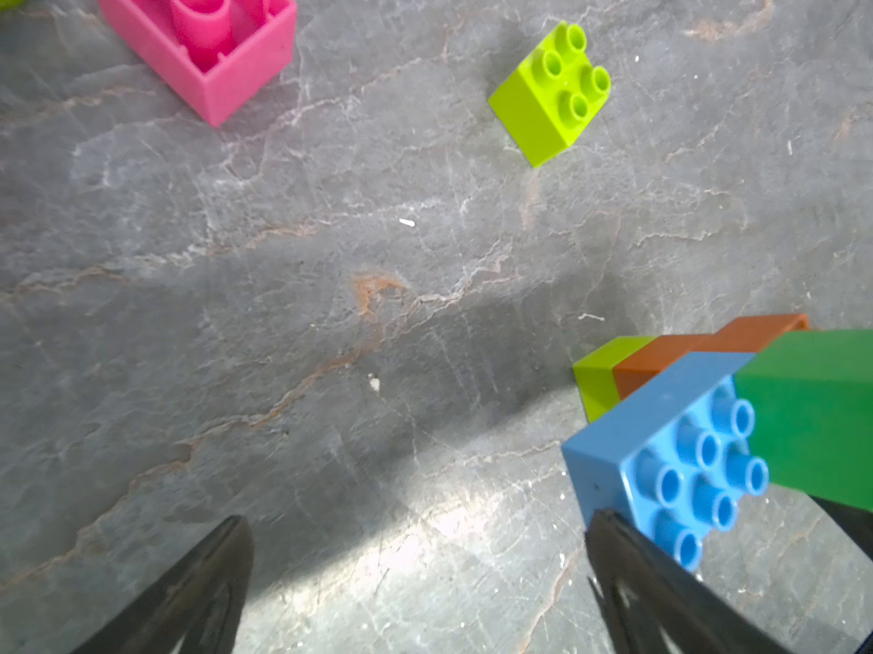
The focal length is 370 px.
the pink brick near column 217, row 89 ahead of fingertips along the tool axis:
41 mm
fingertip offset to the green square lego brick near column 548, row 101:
47 mm to the right, 97 mm up, 87 mm forward
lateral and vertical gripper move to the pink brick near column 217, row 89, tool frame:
48 mm to the left, 96 mm up
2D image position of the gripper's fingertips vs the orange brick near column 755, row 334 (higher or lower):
lower
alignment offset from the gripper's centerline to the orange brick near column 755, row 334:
106 mm to the right, 35 mm up
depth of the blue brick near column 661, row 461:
86 mm
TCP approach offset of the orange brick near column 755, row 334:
39 mm
